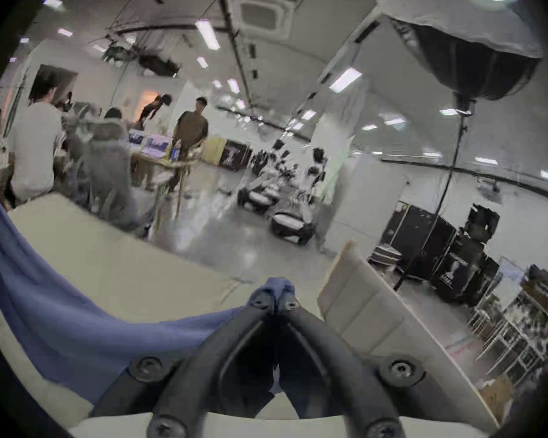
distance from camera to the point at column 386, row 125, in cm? 513 cm
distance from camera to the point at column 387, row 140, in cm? 540 cm
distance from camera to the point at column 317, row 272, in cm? 221 cm
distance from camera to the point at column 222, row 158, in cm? 618 cm
